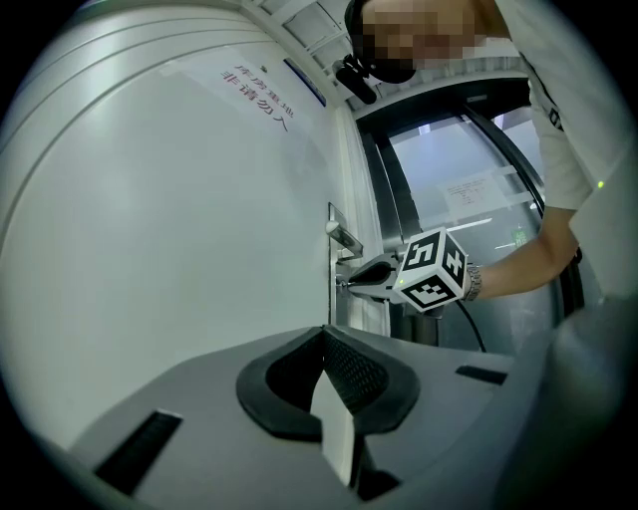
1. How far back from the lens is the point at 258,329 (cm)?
16.1cm
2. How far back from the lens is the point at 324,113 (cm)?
52.3cm
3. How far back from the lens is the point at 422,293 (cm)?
15.5cm
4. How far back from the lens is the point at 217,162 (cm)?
15.3cm
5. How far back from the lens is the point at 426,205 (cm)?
69.5cm
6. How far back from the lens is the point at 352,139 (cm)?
60.7cm
